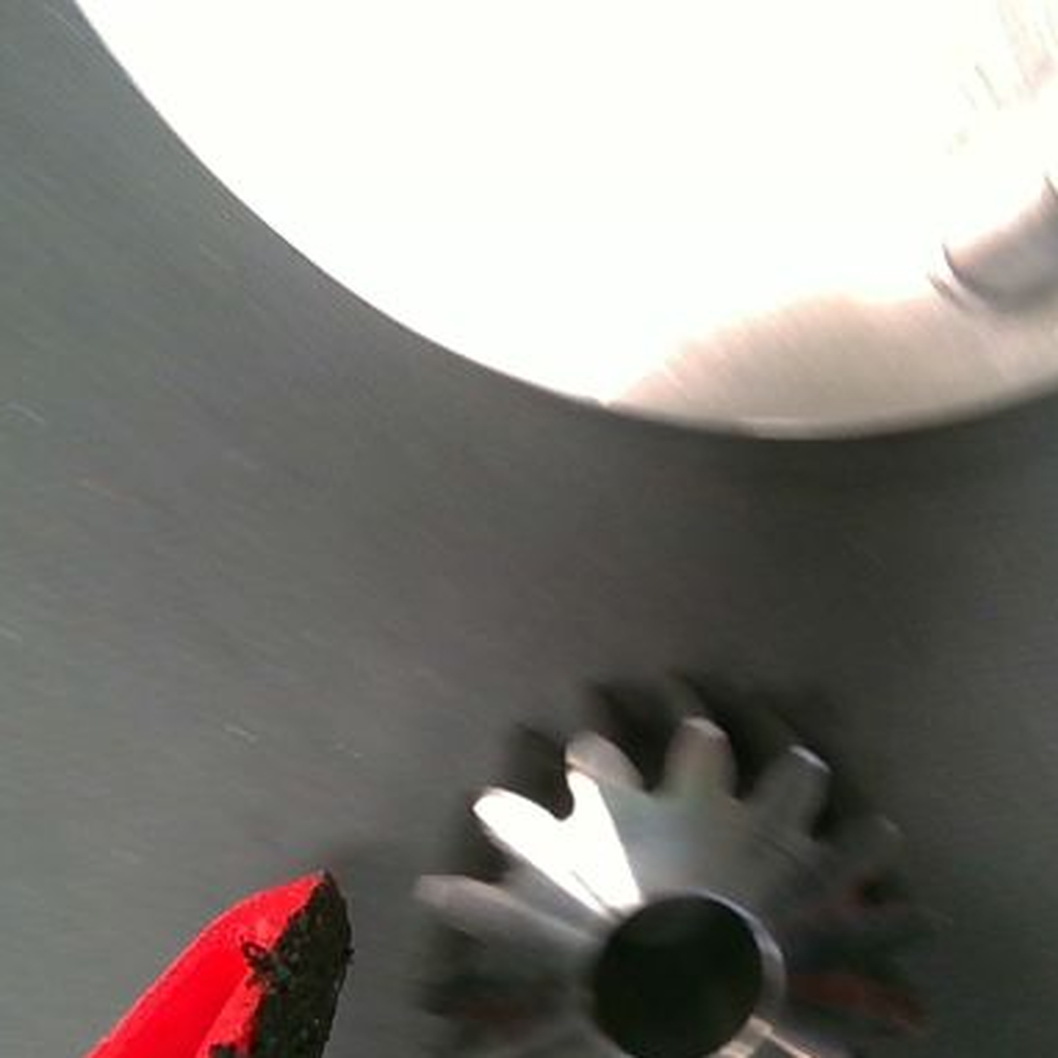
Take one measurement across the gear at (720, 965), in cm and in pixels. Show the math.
Real span ≈ 3.7 cm
Endpoints: (460, 987), (891, 951)
Span in pixels = √((891 − 460)² + (987 − 951)²) = 433 px
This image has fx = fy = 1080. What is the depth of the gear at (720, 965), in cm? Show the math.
Distance from the camera = focal length × real span ÷ span in pixels = 1080 × 3.7 ÷ 433 = 9.2 cm
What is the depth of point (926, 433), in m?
0.105
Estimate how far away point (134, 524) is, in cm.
10.2
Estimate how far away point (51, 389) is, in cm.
9.9
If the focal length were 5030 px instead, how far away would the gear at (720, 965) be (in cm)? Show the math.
Distance from the camera = focal length × real span ÷ span in pixels = 5030 × 3.7 ÷ 433 = 43.0 cm
